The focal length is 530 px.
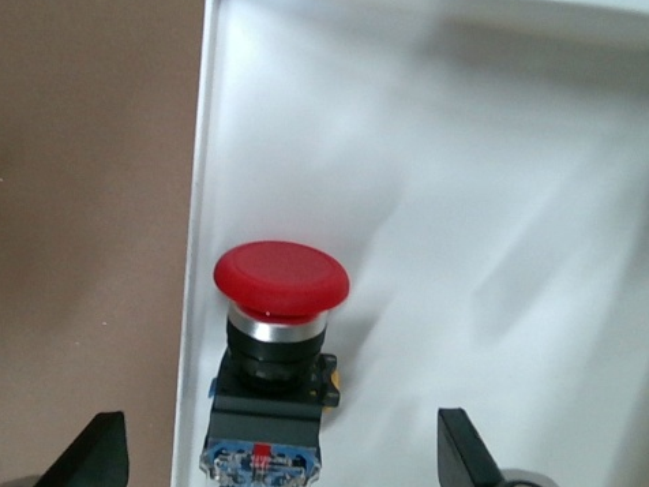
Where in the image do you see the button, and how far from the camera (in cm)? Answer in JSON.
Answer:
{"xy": [282, 277], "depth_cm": 21.3}

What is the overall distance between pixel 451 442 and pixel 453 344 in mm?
135

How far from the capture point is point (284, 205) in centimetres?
23.6

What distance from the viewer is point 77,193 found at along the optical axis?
0.31m

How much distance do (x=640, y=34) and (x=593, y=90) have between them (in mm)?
35

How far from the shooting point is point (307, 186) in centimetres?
23.3

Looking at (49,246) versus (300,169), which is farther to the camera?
(49,246)

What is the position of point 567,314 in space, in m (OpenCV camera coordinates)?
(0.118, 0.034, 0.258)

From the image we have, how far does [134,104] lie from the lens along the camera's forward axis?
0.972 feet

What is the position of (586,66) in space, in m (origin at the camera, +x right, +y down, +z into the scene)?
(0.105, -0.071, 0.209)

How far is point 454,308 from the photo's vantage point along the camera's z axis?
25.7 centimetres

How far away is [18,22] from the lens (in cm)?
27.9

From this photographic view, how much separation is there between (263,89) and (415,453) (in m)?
0.20

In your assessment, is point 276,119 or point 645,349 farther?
point 645,349

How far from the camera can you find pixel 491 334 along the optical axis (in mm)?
263

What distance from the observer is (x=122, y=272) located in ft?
1.09

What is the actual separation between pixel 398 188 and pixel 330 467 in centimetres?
16.0
